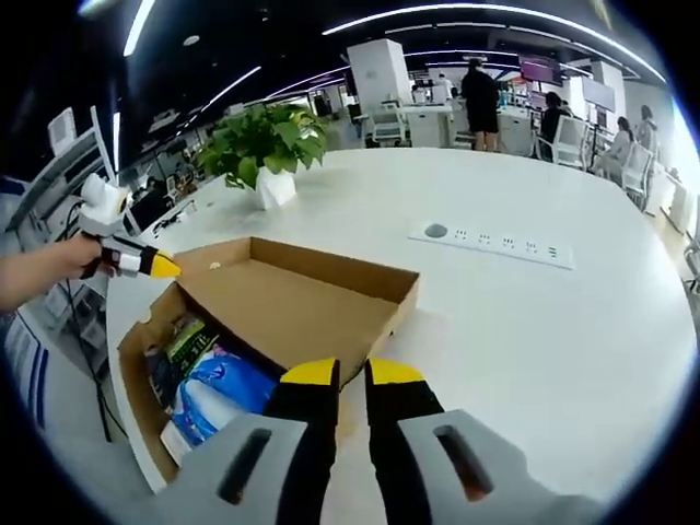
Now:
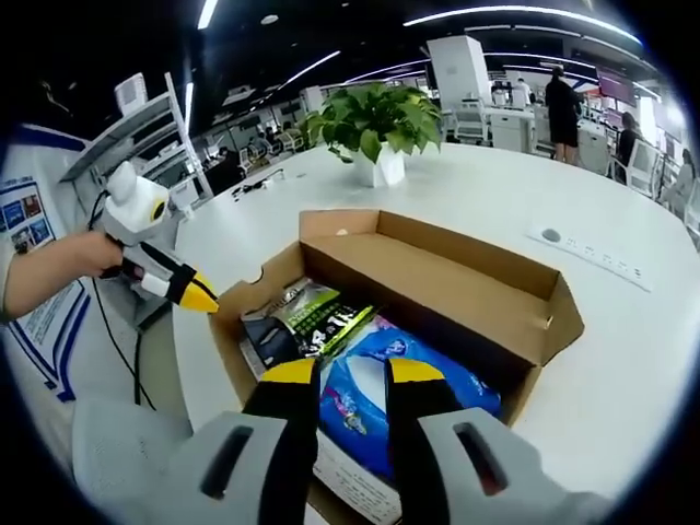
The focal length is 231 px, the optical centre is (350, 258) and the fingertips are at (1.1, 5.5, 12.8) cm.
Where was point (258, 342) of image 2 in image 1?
[153, 374]
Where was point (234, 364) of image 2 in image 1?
[136, 393]
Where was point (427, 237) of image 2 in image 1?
[287, 259]
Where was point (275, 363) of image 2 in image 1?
[160, 390]
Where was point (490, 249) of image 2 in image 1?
[343, 262]
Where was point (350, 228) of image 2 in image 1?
[223, 260]
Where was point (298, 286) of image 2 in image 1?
[182, 320]
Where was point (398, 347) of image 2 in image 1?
[218, 371]
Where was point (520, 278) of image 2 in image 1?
[376, 286]
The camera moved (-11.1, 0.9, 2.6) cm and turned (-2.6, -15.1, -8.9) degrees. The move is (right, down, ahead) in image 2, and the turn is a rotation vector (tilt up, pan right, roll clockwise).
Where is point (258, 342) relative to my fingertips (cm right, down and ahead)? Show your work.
Match in image 1: (153, 374)
Lens distortion: too large to triangulate
Depth by eye ≈ 22.2 cm
Right of the camera ≈ -9.8 cm
Down from the camera ≈ 9.1 cm
From the fingertips = (right, down, depth) − fingertips = (-9.8, 9.1, 22.2) − (1.1, 5.5, 12.8) = (-10.9, 3.6, 9.4) cm
Would the fingertips close on that exact spot? no
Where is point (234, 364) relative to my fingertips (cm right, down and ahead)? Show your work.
Match in image 1: (136, 393)
Lens distortion: too large to triangulate
Depth by eye ≈ 18.7 cm
Right of the camera ≈ -11.3 cm
Down from the camera ≈ 10.4 cm
From the fingertips = (right, down, depth) − fingertips = (-11.3, 10.4, 18.7) − (1.1, 5.5, 12.8) = (-12.4, 4.9, 5.9) cm
Would the fingertips close on that exact spot? no
